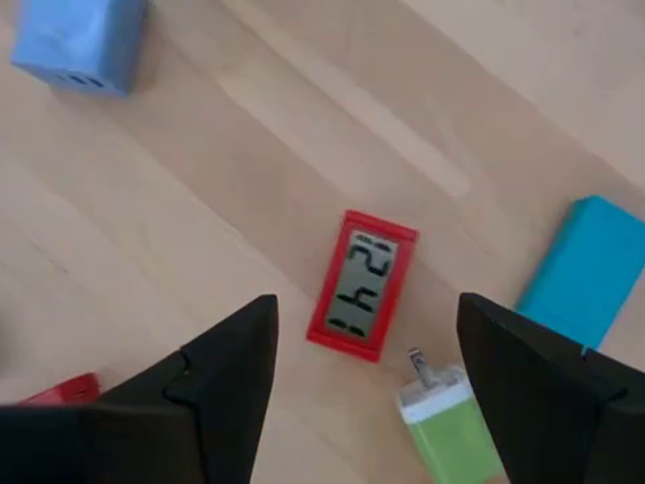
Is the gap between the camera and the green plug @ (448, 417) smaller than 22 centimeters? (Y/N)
Y

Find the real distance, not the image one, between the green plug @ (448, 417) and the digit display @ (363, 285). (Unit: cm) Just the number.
6.4

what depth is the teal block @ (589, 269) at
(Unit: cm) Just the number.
18.6

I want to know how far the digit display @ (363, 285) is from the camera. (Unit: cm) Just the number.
19.6

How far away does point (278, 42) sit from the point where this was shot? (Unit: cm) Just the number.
21.9

